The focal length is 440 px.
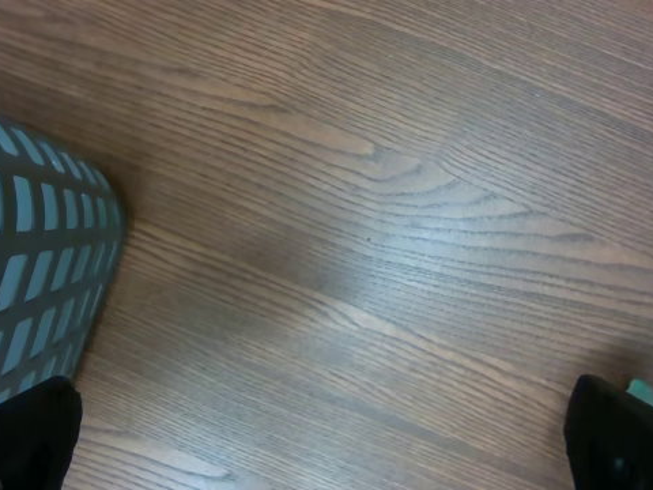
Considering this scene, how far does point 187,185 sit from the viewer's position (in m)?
0.339

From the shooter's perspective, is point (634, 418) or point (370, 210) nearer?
point (634, 418)

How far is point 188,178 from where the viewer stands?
1.110 ft

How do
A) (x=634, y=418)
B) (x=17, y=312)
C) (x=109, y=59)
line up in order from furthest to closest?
(x=109, y=59), (x=17, y=312), (x=634, y=418)

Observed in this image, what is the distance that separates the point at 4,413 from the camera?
73mm

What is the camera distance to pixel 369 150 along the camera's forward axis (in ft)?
1.125

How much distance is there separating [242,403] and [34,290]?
0.196 meters

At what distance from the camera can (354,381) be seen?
0.352 meters

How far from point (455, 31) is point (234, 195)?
21.1cm

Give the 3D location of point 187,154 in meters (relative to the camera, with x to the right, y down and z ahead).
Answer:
(-0.108, -0.070, 0.337)

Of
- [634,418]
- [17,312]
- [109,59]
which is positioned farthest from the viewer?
[109,59]

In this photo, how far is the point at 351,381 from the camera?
352 mm

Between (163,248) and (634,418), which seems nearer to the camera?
(634,418)

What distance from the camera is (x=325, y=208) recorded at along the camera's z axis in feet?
1.128

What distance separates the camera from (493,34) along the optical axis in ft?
1.122

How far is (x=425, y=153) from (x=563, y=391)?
0.221 meters

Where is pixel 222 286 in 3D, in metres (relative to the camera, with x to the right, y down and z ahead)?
(-0.082, 0.033, 0.344)

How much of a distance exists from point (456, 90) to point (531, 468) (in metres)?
0.309

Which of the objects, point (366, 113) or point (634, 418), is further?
point (366, 113)

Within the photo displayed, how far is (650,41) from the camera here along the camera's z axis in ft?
1.138

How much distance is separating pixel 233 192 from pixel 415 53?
176 millimetres

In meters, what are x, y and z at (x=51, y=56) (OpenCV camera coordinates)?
(-0.212, -0.145, 0.330)

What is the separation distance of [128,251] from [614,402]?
332 millimetres
